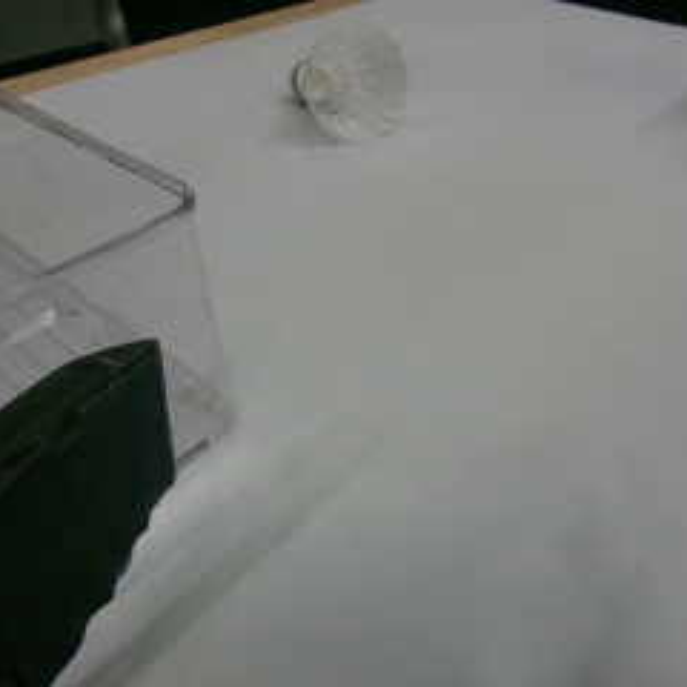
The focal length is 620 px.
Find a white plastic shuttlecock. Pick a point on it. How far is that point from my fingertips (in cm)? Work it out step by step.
Where the fingertips would meet: at (471, 385), depth ≈ 11.4 cm
White plastic shuttlecock: at (347, 81), depth ≈ 36.7 cm
Ahead = object depth - fingertip depth = 36.7 - 11.4 = 25.3 cm
Right of the fingertips ≈ -5.1 cm
Down from the fingertips ≈ -16.3 cm
Distance = √(ahead² + right² + down²) = √(25.3² + (-5.1)² + (-16.3)²) = 30.5 cm
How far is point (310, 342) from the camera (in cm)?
22.5
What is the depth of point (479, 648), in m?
0.149
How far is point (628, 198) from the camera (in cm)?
31.4
